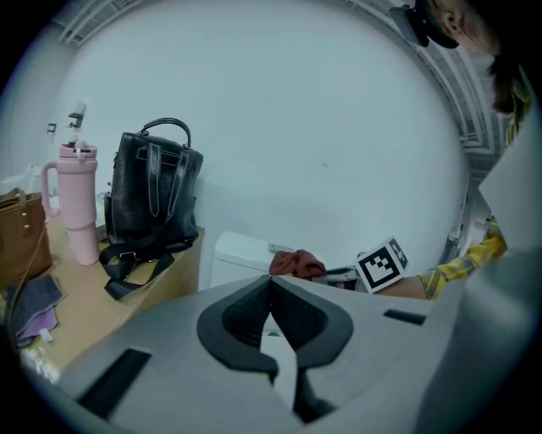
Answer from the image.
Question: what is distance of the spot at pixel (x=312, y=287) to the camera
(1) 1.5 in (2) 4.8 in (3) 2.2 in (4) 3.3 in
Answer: 4

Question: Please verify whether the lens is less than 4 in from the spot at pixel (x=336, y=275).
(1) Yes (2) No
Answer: 2

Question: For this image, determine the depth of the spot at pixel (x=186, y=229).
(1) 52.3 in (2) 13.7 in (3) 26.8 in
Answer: 2

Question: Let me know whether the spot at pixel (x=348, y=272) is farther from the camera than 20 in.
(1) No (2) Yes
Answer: 1

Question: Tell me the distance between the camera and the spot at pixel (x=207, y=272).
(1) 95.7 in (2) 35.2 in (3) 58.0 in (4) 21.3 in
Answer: 4

